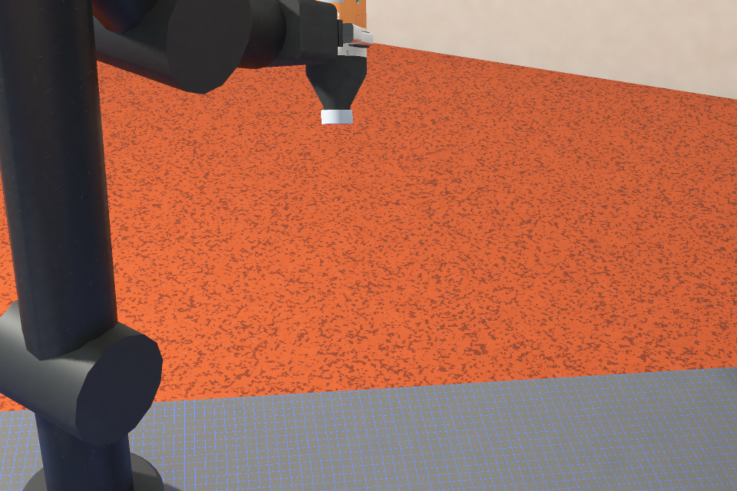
- Calculate the distance from the point at 137,446 to the point at 560,443. Measure in cm.
- 41.8 centimetres
- Nearer to camera: the point at 31,489, or the point at 24,97?
- the point at 24,97
- Which one's nearer, the point at 560,443 or the point at 226,71?
- the point at 226,71
- Could you estimate how far the point at 163,5 is from the camera? Measure in cm.
- 79.1 centimetres
- In three-dimensional space, how far apart are the point at 484,60 and the point at 24,97? Measure in cm.
- 294.8 centimetres
- Depth to the point at 484,60, please. Measure in cm.
- 358.5 centimetres
